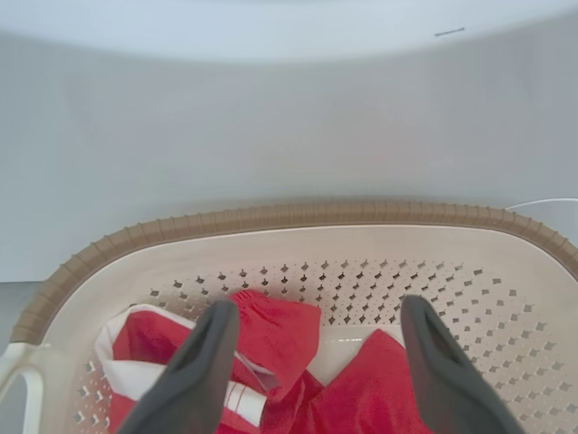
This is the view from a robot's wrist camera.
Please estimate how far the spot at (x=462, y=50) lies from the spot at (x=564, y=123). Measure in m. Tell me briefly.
Measured in 3D, the distance from the spot at (x=462, y=50) to the spot at (x=564, y=123) is 0.09m.

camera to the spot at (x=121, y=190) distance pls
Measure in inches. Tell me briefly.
Seen from the camera, the spot at (x=121, y=190) lies at a depth of 10in.

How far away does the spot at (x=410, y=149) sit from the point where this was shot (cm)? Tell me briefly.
Measured from the camera, the spot at (x=410, y=149) is 23cm away.

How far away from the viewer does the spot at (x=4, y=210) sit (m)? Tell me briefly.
In this image, the depth of the spot at (x=4, y=210) is roughly 0.25m.

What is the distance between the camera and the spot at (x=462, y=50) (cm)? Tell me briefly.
The z-distance from the camera to the spot at (x=462, y=50) is 18cm.

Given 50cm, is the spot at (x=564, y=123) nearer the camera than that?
Yes.

